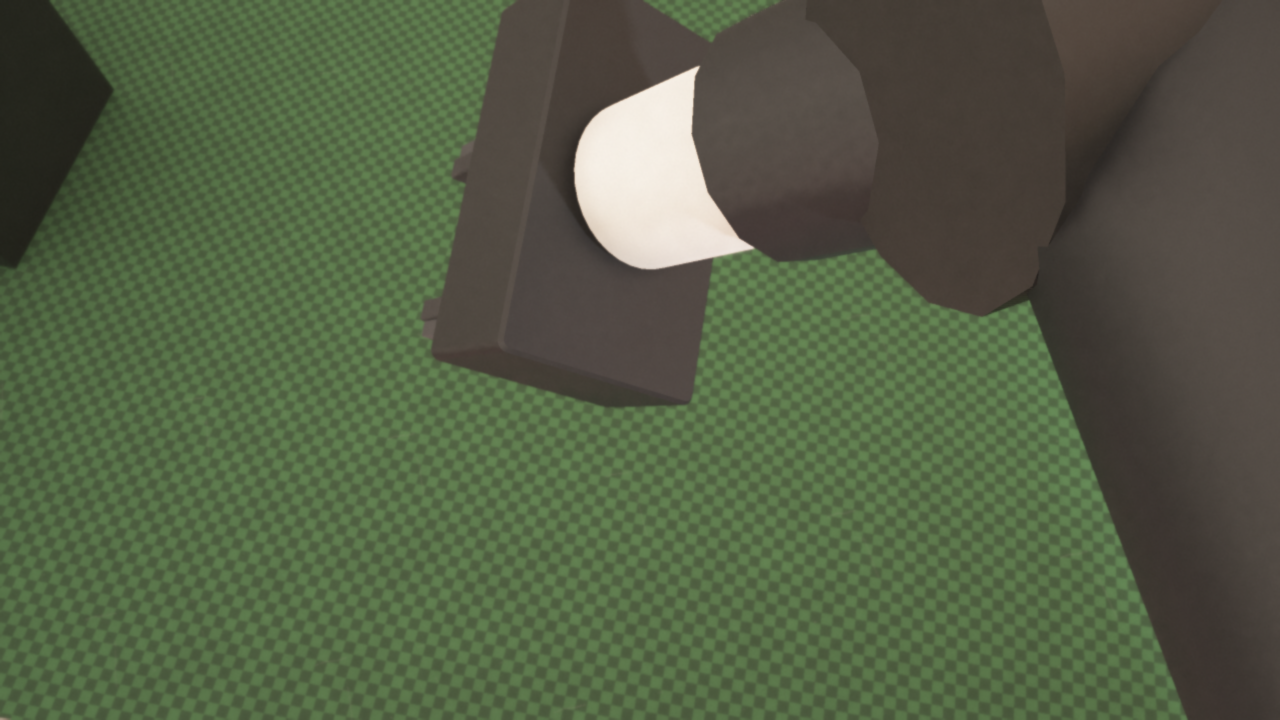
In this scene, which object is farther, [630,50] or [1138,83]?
[630,50]

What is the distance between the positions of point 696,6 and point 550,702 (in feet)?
4.204

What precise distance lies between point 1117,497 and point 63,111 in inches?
73.00

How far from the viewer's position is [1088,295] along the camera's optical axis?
109 mm

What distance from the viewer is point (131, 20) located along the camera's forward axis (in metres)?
1.780

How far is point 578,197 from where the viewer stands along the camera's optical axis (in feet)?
0.723

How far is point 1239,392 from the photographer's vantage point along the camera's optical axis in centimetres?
9.0

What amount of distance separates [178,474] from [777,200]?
56.08 inches

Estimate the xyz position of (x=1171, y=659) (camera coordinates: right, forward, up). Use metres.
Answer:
(0.057, 0.100, -0.032)

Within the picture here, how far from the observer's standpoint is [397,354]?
1.478 meters

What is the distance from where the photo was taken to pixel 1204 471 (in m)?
0.092

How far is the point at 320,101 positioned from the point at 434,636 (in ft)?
3.234

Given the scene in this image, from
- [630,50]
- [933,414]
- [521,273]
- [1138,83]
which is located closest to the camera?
[1138,83]

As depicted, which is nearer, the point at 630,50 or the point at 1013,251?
the point at 1013,251

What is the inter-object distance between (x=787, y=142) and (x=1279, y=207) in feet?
0.274

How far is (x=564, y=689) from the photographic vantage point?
49.70 inches

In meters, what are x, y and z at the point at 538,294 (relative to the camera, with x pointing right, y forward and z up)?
(-0.023, 0.216, 0.015)

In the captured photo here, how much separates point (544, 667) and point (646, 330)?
3.710 ft

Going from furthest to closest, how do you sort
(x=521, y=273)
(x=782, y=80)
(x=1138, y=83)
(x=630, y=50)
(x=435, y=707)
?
(x=435, y=707) → (x=630, y=50) → (x=521, y=273) → (x=782, y=80) → (x=1138, y=83)

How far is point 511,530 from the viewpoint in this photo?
53.41 inches

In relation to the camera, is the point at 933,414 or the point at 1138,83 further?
the point at 933,414

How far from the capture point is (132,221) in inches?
62.38

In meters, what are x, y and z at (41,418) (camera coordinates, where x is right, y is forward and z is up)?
(-0.912, 1.430, -0.089)
